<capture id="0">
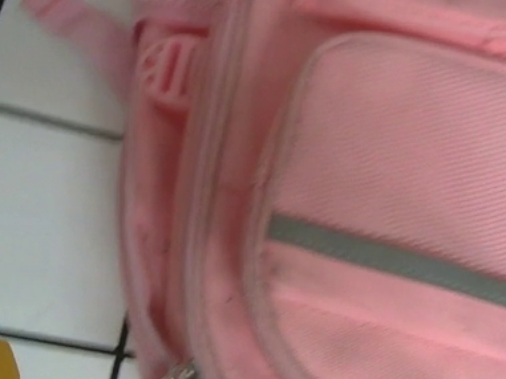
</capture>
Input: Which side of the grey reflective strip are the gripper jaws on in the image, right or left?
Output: left
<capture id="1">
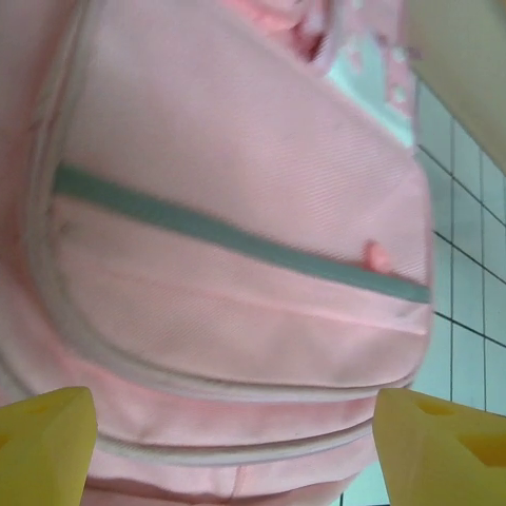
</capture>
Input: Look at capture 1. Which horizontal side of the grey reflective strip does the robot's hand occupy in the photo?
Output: right
